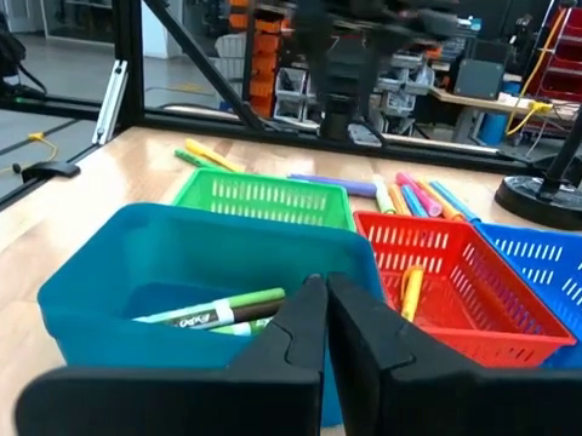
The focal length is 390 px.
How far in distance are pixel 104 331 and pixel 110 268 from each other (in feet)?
0.284

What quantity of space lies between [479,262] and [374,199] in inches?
8.42

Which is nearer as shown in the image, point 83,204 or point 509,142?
point 83,204

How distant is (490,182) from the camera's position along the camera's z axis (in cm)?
67.0

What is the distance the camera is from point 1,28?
63.6 cm

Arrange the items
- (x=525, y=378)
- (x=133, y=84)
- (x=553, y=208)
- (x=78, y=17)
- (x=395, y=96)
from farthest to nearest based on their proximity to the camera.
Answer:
(x=78, y=17)
(x=395, y=96)
(x=133, y=84)
(x=553, y=208)
(x=525, y=378)

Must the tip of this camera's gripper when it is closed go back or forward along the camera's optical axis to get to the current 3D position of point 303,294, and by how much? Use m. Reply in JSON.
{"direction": "back", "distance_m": 0.019}

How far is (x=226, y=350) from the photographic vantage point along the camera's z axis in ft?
0.625

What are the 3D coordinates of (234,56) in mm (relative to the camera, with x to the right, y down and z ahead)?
(-349, -996, 2450)

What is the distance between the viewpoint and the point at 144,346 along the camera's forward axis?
19.3 cm

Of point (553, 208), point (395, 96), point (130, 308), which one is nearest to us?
point (130, 308)

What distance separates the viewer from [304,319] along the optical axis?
7.7cm

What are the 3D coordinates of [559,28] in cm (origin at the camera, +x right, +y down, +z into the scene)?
(238.4, -168.6, 357.1)

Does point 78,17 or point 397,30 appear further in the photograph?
point 78,17

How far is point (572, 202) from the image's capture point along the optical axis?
543 millimetres

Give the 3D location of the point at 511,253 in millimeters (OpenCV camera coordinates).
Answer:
(206, 34, 374)

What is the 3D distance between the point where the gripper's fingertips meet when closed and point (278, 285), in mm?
204

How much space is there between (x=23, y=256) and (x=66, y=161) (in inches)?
8.80

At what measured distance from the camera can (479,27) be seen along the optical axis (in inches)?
145.92

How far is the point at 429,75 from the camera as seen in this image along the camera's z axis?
2.133m

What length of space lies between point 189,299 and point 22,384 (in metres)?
0.116

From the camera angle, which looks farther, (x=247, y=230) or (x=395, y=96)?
(x=395, y=96)

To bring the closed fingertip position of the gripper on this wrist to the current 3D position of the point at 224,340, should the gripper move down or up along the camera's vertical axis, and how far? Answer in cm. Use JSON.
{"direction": "down", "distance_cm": 3.8}

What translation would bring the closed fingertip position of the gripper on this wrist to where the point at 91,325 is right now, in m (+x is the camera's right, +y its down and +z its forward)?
(-0.104, 0.031, 0.078)

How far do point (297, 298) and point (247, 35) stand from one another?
2.554 metres

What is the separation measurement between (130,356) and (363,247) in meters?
0.164

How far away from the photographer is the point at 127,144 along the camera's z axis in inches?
23.67
